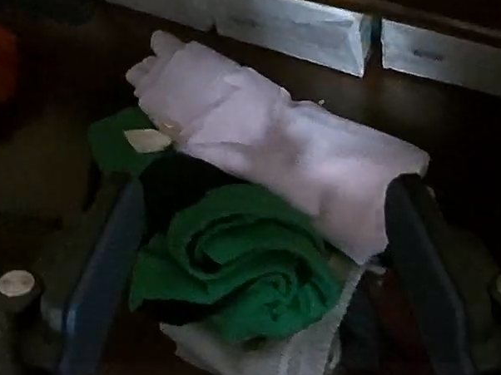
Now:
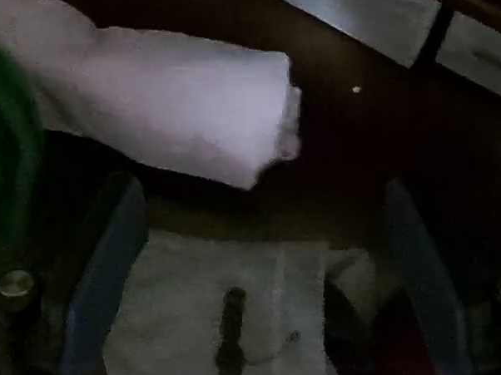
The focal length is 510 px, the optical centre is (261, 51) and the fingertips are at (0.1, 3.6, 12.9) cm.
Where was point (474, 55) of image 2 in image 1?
[414, 54]
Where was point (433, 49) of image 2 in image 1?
[377, 57]
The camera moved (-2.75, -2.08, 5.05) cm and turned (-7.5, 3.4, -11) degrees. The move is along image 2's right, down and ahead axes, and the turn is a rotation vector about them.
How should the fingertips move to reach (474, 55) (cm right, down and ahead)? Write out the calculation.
Same point in image 1: (414, 54)
Lens distortion: too large to triangulate
Estimated depth ≈ 19.3 cm
Right of the camera ≈ 8.6 cm
Down from the camera ≈ 0.1 cm
From the fingertips = (right, down, depth) − fingertips = (8.6, 0.1, 19.3) − (0.1, 3.6, 12.9) = (8.5, -3.5, 6.4) cm
Is that point where the fingertips would close? no
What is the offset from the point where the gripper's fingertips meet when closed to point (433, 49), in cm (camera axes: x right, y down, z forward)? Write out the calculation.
Same point in image 1: (377, 57)
Lens distortion: small
Without the rotation = (377, 57) rotated by (7.5, -3.4, 11) degrees = (349, 10)
Disparity in x = 349 − 433 = -84 px
Pixels from centre = 349 − 261 = 88 px
Depth = (focal length × move right − pixels from centre × move ahead) ÷ disparity = (510 × (-2.75) − 88 × 5.05) ÷ (-84) = (-1402.5 − 444.4) ÷ (-84) = -1846.9 ÷ (-84) = 22.0 cm
Right of the camera ≈ 7.7 cm
Down from the camera ≈ -0.1 cm
From the fingertips = (right, down, depth) − fingertips = (7.7, -0.1, 22.0) − (0.1, 3.6, 12.9) = (7.6, -3.7, 9.1) cm
Is that point where the fingertips would close? no
